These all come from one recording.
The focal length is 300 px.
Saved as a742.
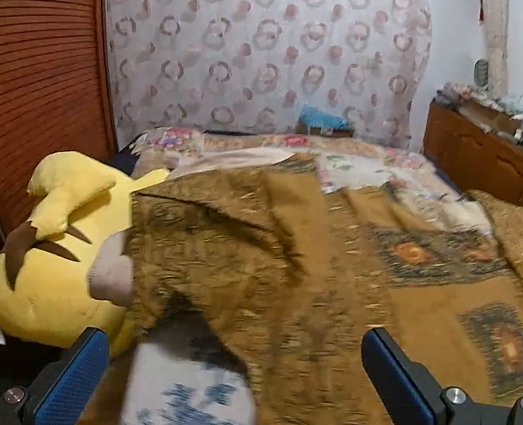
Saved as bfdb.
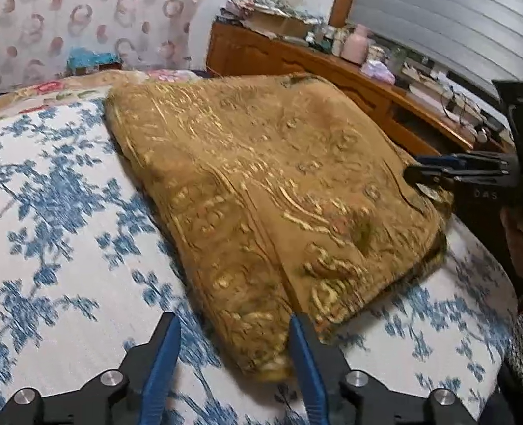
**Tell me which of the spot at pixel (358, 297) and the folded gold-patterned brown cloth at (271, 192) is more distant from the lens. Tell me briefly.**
That's the folded gold-patterned brown cloth at (271, 192).

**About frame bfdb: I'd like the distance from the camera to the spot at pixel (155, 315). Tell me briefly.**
Its depth is about 13.6 centimetres.

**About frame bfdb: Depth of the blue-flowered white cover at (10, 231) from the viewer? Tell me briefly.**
I'd say 14.2 centimetres.

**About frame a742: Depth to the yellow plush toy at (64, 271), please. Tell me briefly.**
That's 32.9 centimetres.

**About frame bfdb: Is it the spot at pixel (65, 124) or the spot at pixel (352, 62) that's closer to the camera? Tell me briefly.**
The spot at pixel (65, 124), I think.

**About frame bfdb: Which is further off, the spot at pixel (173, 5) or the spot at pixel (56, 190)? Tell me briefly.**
The spot at pixel (173, 5) is further.

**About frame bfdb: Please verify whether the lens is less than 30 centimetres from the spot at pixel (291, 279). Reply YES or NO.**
YES.

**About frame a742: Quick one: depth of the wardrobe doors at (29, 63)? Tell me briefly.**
Approximately 51.5 centimetres.

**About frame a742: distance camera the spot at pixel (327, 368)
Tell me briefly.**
About 16.8 centimetres from the camera.

